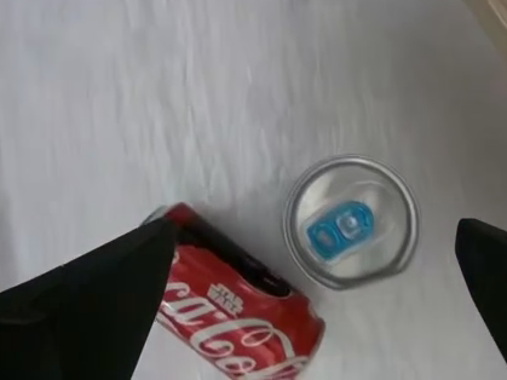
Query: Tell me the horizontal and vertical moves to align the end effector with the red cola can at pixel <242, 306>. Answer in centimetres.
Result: Left: 2.8 cm and down: 8.8 cm
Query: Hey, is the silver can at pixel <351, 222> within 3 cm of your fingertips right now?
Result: No
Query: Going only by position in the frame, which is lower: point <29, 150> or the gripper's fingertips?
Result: The gripper's fingertips
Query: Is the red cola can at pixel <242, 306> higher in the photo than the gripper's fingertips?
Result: No
